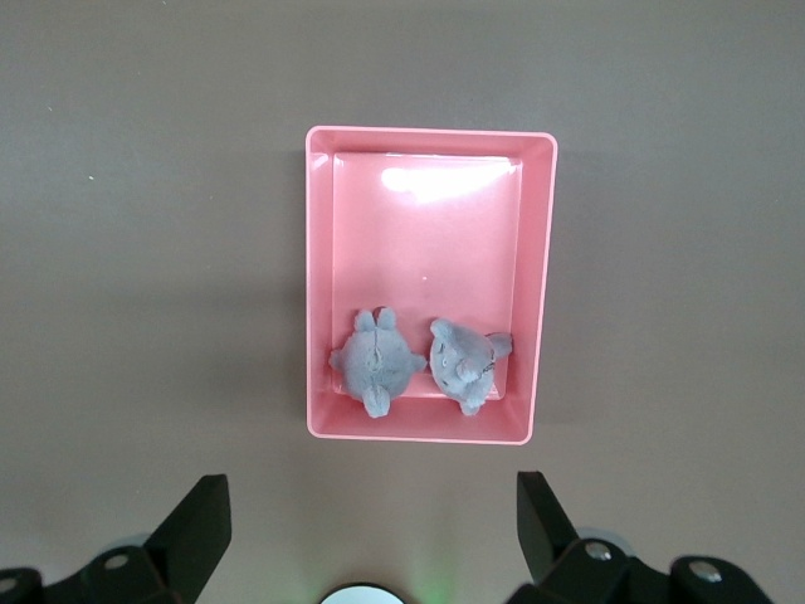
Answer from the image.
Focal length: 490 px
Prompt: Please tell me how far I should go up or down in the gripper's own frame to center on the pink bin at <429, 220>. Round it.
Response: 11 centimetres up

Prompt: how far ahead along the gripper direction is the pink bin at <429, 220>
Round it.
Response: ~42 centimetres

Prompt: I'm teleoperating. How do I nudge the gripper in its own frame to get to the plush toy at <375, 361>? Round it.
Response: 2 centimetres left, 5 centimetres down, 37 centimetres forward

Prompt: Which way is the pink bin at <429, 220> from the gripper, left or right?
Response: right

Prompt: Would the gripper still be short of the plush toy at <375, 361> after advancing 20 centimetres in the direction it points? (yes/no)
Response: yes

